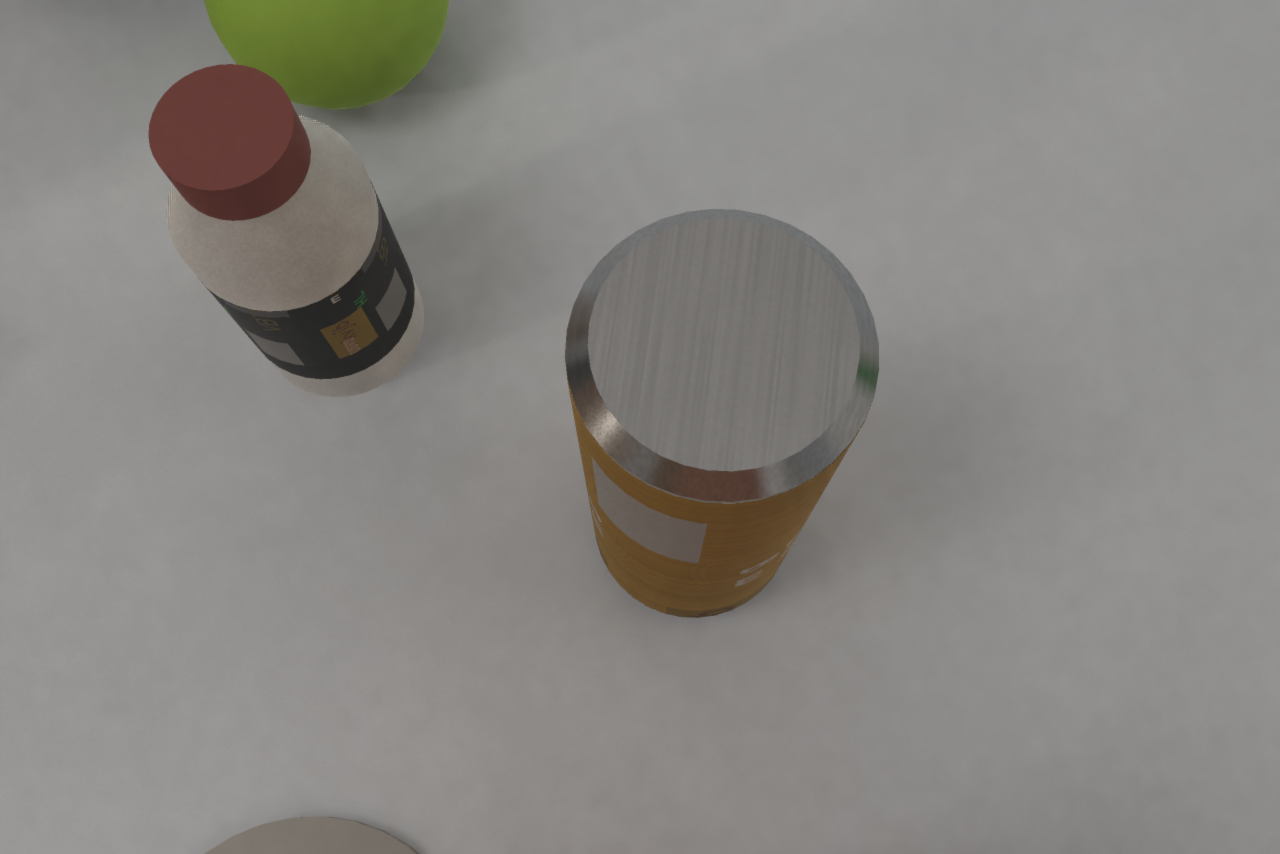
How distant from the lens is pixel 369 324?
0.979 feet

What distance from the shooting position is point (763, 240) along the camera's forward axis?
197 mm

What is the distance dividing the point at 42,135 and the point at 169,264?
0.205 ft

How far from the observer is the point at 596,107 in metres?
0.36

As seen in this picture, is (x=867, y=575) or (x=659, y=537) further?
(x=867, y=575)

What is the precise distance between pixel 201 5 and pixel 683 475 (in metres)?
0.28

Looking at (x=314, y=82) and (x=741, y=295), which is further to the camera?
(x=314, y=82)

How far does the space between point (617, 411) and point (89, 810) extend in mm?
202

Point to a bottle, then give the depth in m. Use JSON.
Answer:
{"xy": [285, 231], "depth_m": 0.254}

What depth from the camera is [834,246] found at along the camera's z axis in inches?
13.58

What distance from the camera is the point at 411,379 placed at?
33.3 centimetres

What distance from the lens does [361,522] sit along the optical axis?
32.0cm

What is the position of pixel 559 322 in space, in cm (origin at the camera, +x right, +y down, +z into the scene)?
(-2.3, -3.0, 33.8)

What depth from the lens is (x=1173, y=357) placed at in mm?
334

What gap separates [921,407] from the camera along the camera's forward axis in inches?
12.97

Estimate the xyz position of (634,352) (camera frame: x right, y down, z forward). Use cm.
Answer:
(-0.1, -1.2, 19.1)

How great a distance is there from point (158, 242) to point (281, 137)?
0.418 ft

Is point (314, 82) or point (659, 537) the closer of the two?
point (659, 537)
